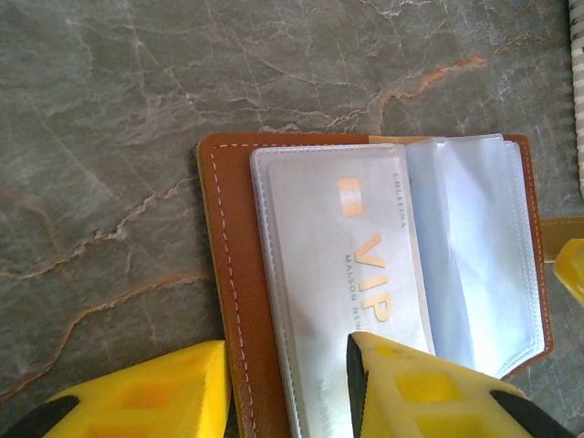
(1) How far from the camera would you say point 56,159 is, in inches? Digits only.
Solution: 3.1
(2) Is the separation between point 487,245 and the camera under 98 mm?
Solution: no
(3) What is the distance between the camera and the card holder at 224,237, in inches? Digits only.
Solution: 3.6
